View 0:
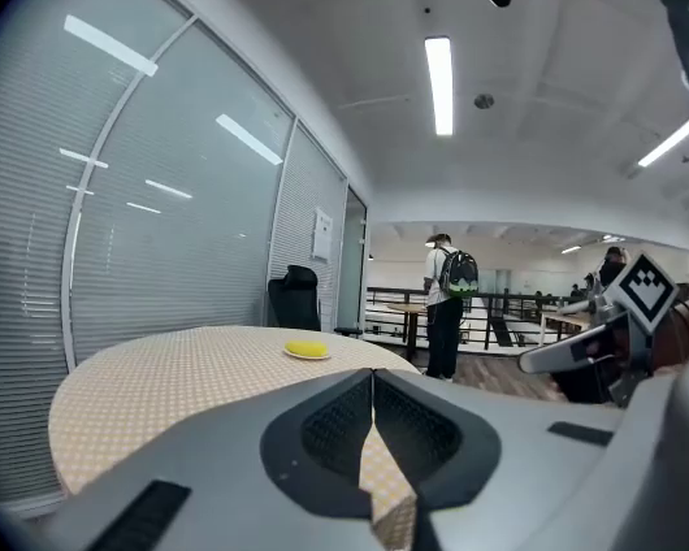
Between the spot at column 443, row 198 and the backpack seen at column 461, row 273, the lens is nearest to the backpack seen at column 461, row 273.
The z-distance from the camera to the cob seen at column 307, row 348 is 0.6 metres.
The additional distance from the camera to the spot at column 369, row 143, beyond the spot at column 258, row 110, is 1.9 metres.
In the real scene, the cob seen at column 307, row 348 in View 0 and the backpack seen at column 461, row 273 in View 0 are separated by 1.6 metres, point to point.
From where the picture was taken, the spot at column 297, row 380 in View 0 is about 0.5 metres away.
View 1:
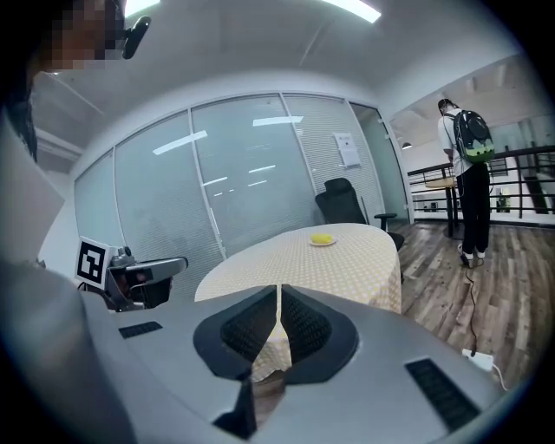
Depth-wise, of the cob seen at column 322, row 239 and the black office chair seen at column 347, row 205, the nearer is the cob.
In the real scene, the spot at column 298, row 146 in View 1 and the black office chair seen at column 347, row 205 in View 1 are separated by 0.8 metres, point to point.
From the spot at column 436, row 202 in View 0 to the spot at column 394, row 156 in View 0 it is 1.1 metres.
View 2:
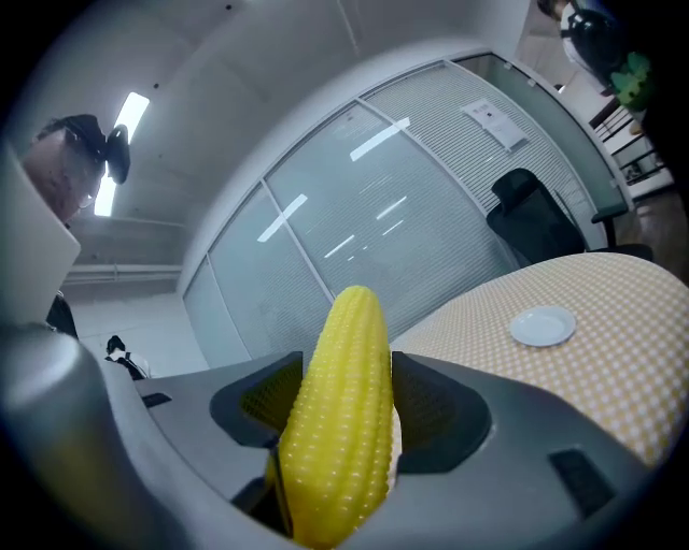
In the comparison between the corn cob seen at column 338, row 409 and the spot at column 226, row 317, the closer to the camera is the corn cob seen at column 338, row 409.
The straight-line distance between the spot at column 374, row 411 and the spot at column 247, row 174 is 1.9 metres.
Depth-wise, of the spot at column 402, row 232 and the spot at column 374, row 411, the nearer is the spot at column 374, row 411.
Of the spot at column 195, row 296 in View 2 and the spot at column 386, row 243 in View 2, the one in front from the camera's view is the spot at column 386, row 243 in View 2.
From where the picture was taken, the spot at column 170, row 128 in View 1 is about 1.0 metres away.
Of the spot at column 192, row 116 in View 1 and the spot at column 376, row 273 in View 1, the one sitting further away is the spot at column 192, row 116 in View 1.
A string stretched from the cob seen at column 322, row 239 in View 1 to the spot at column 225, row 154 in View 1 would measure 1.2 metres.
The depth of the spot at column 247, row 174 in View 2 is 1.3 metres.
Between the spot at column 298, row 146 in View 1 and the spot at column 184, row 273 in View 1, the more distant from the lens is the spot at column 298, row 146 in View 1.
